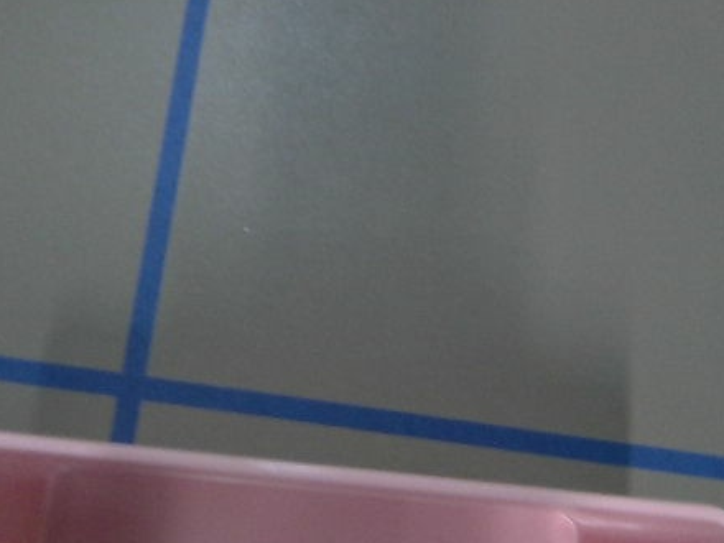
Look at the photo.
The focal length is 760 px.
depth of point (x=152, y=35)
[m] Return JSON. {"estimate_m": 0.346}
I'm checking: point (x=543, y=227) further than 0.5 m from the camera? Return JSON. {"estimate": false}
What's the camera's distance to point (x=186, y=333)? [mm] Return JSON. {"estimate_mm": 320}
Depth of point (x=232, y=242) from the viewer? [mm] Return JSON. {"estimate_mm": 331}
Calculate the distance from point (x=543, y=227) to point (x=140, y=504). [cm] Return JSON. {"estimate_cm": 21.3}
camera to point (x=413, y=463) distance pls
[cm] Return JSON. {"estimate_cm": 32.3}
